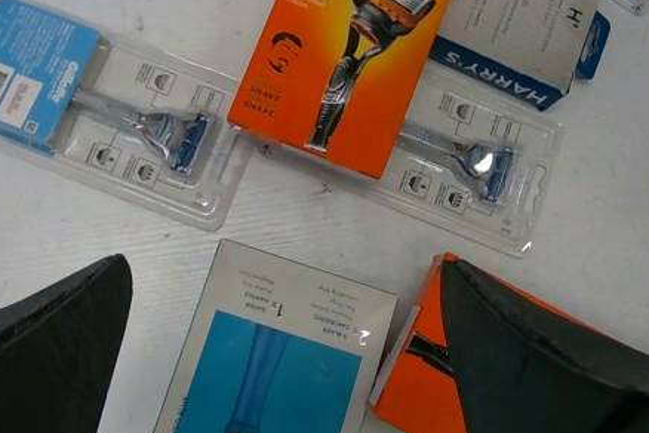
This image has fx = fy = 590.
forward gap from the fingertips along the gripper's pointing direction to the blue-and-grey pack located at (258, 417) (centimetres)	3.1
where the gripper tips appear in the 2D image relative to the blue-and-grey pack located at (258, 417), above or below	above
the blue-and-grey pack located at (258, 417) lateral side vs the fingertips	left
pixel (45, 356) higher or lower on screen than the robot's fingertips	lower
